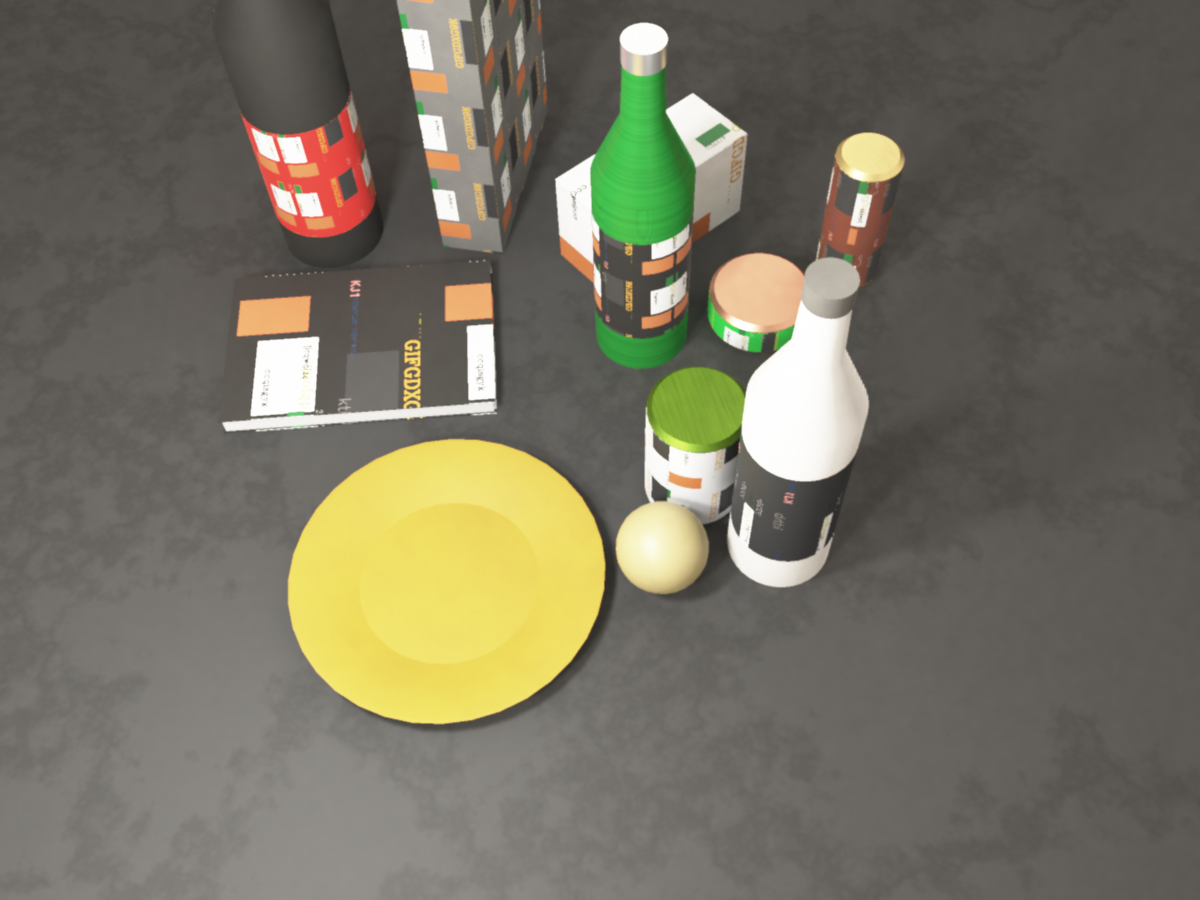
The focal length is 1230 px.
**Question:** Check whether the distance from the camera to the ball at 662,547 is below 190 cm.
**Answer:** yes

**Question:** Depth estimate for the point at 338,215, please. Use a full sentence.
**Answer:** Along the camera's viewing axis, the point at 338,215 is 103.6 cm out.

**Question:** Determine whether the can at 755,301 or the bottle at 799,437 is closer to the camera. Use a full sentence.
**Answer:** Between the can at 755,301 and the bottle at 799,437, the lens is nearest to the bottle.

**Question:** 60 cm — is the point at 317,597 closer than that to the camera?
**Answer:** no

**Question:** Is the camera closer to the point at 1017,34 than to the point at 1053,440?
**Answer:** no

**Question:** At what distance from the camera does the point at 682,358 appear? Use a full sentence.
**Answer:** The camera is separated from the point at 682,358 by 102.3 cm.

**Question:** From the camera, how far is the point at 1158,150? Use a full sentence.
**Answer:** The point at 1158,150 sits 114.0 cm from the camera.

